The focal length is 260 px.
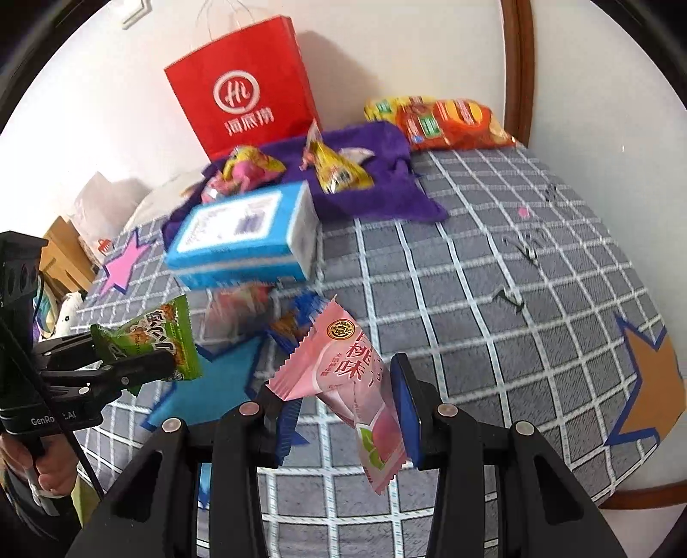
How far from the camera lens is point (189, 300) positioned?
266mm

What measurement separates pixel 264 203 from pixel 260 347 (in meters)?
0.137

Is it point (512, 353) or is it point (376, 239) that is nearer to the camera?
point (512, 353)

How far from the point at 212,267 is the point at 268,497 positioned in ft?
0.701

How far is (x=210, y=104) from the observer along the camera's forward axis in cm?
33.2

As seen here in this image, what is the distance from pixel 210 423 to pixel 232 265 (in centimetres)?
19.0

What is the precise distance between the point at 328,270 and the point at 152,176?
2.149 feet

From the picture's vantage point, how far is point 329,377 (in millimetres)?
94

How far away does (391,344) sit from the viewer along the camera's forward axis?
0.646ft

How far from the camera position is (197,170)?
52.3 centimetres

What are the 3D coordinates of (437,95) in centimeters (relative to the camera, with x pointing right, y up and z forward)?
(20.0, 44.5, 44.9)

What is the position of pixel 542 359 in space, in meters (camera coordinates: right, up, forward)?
(0.150, -0.052, 0.159)

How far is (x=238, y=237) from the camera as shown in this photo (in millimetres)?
221

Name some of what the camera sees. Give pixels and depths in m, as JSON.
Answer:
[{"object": "pink snack packet", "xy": [348, 386], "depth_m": 0.095}, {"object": "red bag", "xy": [241, 86], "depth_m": 0.317}]

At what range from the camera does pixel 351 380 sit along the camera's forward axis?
0.096 m

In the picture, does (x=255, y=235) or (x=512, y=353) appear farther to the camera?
(x=255, y=235)

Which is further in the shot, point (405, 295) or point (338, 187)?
point (338, 187)

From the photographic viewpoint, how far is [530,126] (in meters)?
0.433
